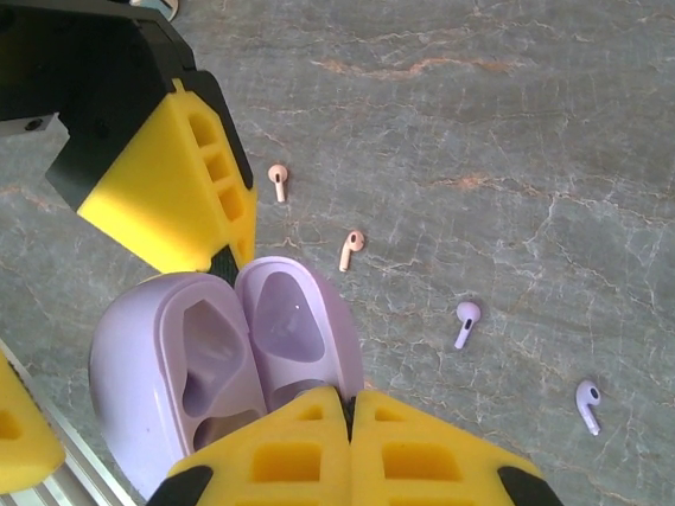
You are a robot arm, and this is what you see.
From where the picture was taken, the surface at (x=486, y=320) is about 322mm away.
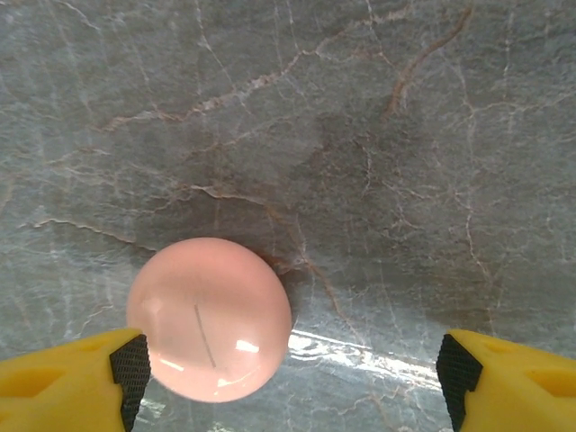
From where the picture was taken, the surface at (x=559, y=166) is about 89mm away.
